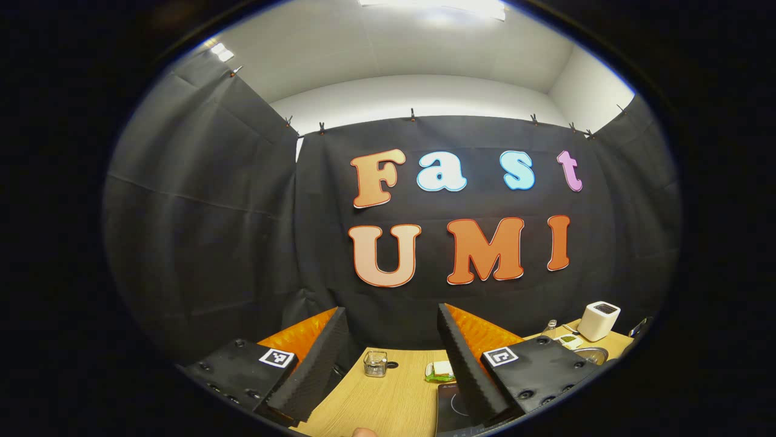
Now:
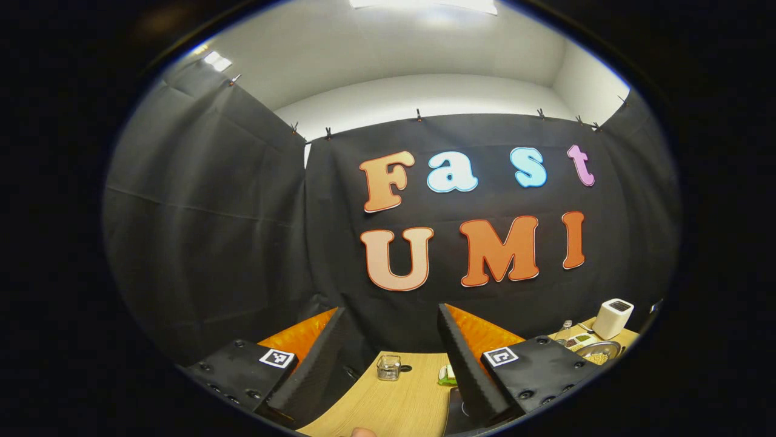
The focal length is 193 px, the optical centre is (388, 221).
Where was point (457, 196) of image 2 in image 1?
[445, 195]
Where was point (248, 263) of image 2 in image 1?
[237, 254]
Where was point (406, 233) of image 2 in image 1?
[394, 229]
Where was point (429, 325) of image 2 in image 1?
[416, 322]
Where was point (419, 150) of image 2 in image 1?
[410, 148]
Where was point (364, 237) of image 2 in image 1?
[352, 232]
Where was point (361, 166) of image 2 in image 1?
[352, 162]
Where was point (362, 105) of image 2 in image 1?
[357, 102]
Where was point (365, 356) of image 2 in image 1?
[350, 352]
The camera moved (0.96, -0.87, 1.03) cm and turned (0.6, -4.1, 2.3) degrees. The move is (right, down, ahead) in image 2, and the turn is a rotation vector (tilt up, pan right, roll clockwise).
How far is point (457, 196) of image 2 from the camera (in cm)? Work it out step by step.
Same point in image 1: (445, 195)
Lens distortion: small
Corrected for the turn = (445, 195) rotated by (-0.6, 4.1, -2.3) degrees = (459, 194)
Disparity in x = 459 - 457 = 2 px, too small to triangulate
Depth: about 76.0 cm
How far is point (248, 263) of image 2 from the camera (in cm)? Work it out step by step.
Same point in image 1: (237, 254)
Lens distortion: too large to triangulate
Depth: about 53.5 cm
